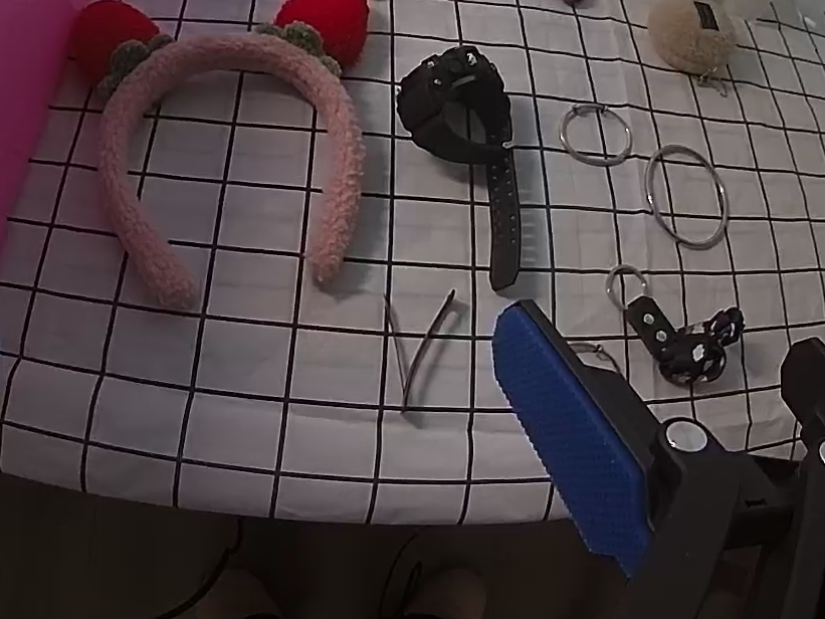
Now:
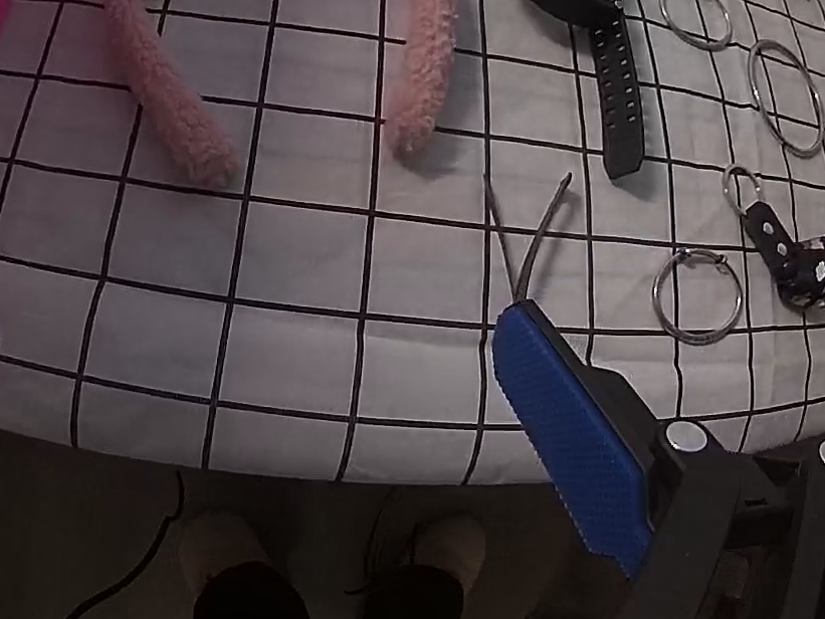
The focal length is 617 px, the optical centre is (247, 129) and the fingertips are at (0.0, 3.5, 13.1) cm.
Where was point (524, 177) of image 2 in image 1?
[418, 294]
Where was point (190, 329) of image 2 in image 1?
[163, 409]
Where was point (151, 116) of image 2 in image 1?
[133, 258]
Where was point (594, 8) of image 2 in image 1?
[483, 152]
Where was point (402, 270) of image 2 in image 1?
[319, 367]
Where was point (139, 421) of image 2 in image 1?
[127, 473]
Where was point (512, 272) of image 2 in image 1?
[404, 367]
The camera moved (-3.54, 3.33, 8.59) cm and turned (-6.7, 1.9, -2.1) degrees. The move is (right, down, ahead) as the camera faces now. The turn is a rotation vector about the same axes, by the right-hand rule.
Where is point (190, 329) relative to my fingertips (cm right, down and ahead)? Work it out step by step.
Match in image 1: (163, 409)
Lens distortion: too large to triangulate
Estimated depth ≈ 20.6 cm
Right of the camera ≈ -2.0 cm
Down from the camera ≈ 6.9 cm
Offset = (right, down, depth) - fingertips = (-2.0, 6.9, 20.6) - (0.0, 3.5, 13.1) = (-2.0, 3.4, 7.5) cm
Between the fingers? no
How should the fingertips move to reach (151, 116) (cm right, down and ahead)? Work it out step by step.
Match in image 1: (133, 258)
Lens distortion: too large to triangulate
Estimated depth ≈ 22.6 cm
Right of the camera = (x - centre x) * depth / focal length = (151 - 247) * 22.6 / 617 = -3.5 cm
Down from the camera = (y - centre y) * depth / focal length = (116 - 129) * 22.6 / 617 = -0.5 cm
Offset = (right, down, depth) - fingertips = (-3.5, -0.5, 22.6) - (0.0, 3.5, 13.1) = (-3.5, -4.0, 9.5) cm
Between the fingers? no
